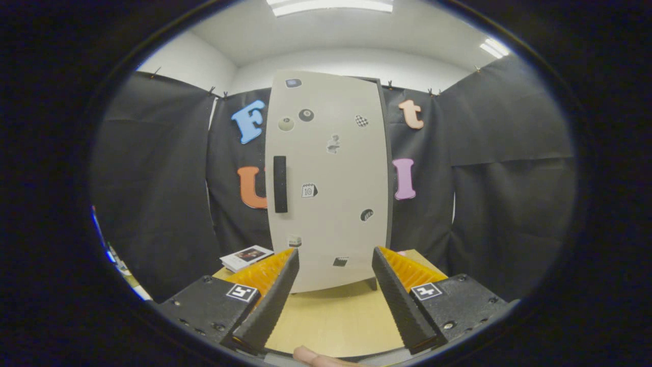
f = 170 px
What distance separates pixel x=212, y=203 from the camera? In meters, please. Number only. 0.978
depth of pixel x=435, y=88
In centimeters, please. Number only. 98.6
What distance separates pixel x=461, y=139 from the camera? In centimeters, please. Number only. 85.5
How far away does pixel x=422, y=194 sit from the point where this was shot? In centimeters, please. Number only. 102.5
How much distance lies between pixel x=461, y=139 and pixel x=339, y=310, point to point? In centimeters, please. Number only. 133.0
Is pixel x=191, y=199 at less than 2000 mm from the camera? Yes
